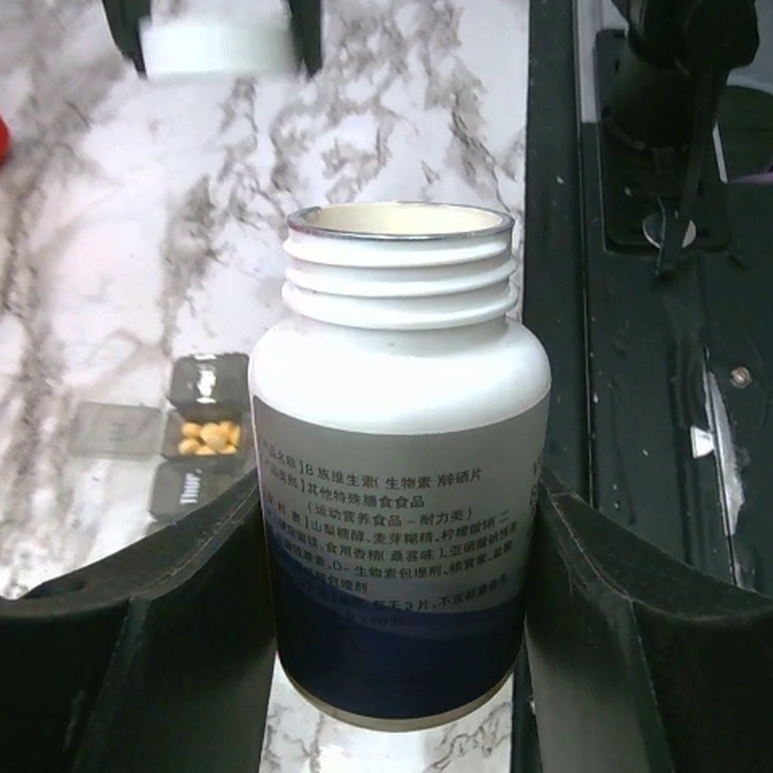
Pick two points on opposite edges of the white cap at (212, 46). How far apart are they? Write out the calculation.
Actual span ≈ 3.7 cm
Edges: (142, 49), (292, 43)
Span in the image = √((292 - 142)² + (49 - 43)²) = 150 px
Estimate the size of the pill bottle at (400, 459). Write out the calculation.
Actual span ≈ 8.7 cm
Edges: (400, 203), (400, 730)
Span in the image = 730 - 203 = 527 px
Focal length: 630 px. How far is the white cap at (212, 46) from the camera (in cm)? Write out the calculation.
Depth = focal length × actual span / span in the image = 630 × 3.7 / 150 = 15.5 cm
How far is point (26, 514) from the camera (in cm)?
30.9
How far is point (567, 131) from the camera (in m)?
0.418
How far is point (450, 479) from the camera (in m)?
0.085
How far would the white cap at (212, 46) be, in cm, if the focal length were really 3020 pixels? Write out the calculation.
Depth = focal length × actual span / span in the image = 3020 × 3.7 / 150 = 74.5 cm
